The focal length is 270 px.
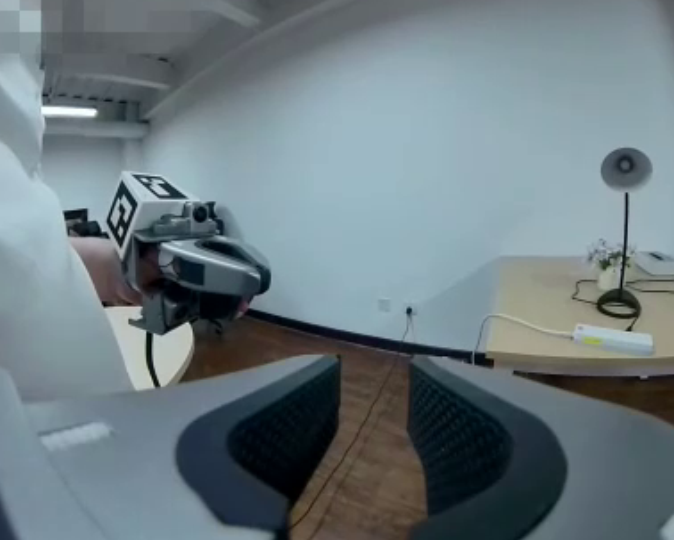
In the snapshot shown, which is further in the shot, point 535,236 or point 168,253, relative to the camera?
point 535,236

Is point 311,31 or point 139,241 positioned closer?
point 139,241

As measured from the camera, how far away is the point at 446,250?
152.9 centimetres

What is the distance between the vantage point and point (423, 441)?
0.10m

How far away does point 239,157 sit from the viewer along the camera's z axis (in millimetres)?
2391

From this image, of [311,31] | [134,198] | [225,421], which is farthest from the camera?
[311,31]

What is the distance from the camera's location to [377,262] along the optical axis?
183.5 centimetres

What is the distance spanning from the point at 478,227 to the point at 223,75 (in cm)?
281.8

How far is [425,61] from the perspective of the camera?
124.7cm

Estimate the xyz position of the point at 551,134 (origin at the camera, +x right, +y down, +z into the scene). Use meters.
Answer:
(1.101, -0.669, 1.004)

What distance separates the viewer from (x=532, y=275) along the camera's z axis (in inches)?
39.15

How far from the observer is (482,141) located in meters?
1.23

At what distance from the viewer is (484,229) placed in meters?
1.37

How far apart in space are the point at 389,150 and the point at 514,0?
120.1 centimetres

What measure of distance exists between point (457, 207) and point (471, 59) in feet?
2.88

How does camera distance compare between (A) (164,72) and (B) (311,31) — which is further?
(A) (164,72)

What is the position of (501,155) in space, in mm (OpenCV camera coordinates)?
(885, -598, 1191)

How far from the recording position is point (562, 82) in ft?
2.87

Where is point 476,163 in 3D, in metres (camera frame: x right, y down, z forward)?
(0.772, -0.580, 1.279)

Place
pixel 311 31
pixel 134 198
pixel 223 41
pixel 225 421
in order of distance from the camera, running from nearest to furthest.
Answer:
pixel 225 421, pixel 134 198, pixel 311 31, pixel 223 41

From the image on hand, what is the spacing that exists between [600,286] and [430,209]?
3.264 ft

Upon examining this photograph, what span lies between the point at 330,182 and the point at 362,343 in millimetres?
1253

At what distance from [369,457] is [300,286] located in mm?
1445
